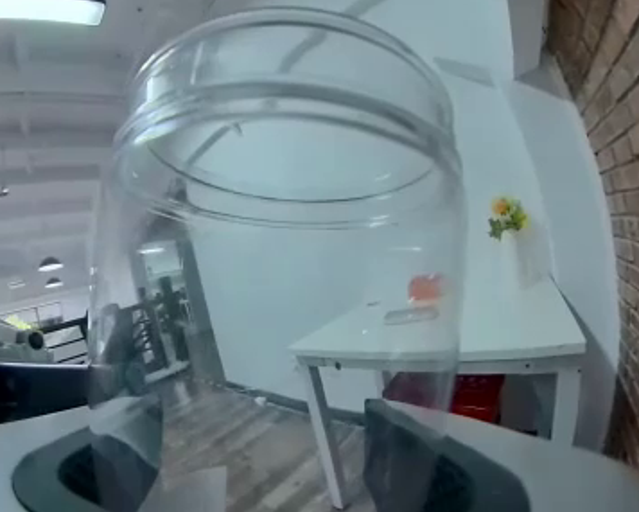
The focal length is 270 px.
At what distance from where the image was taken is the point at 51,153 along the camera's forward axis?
2.54 m

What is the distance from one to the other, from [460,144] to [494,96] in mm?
230

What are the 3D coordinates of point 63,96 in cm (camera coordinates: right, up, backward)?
(-265.3, 179.0, -186.5)

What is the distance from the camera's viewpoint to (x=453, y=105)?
3.260 ft

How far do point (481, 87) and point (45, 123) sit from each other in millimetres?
4156

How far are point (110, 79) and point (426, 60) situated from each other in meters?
3.04

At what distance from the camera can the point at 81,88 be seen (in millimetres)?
1922

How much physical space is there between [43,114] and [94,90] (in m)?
0.76

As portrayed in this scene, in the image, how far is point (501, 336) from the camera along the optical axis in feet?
1.94

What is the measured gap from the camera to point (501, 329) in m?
0.63

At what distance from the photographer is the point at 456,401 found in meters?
0.77

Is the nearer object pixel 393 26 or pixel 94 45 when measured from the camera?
pixel 393 26

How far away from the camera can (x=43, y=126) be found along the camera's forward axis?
2.08 m

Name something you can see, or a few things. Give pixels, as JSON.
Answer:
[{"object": "clear plastic cup", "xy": [266, 320]}]

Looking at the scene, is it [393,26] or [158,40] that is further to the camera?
[158,40]

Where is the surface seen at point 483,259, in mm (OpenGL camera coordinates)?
(644, -13, -1024)

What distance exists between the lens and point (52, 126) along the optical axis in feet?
7.14
